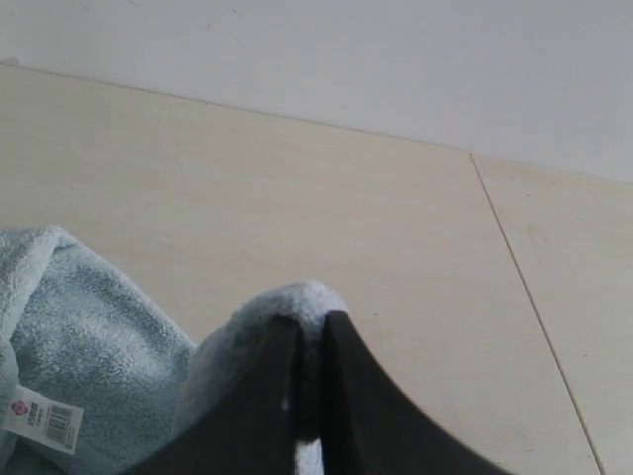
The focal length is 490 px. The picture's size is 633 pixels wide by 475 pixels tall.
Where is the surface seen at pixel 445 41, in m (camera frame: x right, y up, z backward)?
(0.153, 0.204, -0.574)

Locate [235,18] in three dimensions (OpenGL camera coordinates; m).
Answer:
(-0.086, 0.216, -0.537)

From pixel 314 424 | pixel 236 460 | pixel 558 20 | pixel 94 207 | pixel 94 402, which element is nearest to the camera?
pixel 236 460

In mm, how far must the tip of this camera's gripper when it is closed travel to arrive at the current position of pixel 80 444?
248

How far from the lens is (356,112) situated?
0.643m

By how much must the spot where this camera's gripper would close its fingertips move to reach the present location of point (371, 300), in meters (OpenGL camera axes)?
(0.056, -0.050, -0.354)

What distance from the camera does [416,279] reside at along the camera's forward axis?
50.7 centimetres

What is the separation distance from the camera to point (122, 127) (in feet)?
1.821

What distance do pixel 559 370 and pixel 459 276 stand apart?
12.7cm

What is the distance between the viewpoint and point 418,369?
0.434 m

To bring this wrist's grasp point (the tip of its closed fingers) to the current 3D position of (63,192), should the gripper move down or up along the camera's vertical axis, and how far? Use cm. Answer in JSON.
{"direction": "up", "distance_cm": 5.4}

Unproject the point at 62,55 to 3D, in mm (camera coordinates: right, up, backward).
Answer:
(-285, 181, -558)

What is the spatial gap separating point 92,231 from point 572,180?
25.34 inches

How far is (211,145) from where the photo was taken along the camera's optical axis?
1.881 feet

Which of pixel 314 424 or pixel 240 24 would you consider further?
pixel 240 24

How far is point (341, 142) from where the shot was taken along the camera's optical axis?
0.646 meters

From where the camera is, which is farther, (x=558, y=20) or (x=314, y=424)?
(x=558, y=20)

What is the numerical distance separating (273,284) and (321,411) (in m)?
0.361

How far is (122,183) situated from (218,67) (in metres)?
0.185

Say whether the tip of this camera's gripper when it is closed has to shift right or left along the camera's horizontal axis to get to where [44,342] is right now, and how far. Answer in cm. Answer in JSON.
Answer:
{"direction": "left", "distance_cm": 17.6}

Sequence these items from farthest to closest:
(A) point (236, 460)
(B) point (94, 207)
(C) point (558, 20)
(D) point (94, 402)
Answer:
(C) point (558, 20)
(B) point (94, 207)
(D) point (94, 402)
(A) point (236, 460)

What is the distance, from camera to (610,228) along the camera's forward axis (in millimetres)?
662

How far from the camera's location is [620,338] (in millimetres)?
524

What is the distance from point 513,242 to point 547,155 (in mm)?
199

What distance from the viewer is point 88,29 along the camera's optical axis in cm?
53.5

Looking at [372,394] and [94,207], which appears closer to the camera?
[372,394]

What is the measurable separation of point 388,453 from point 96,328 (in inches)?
12.63
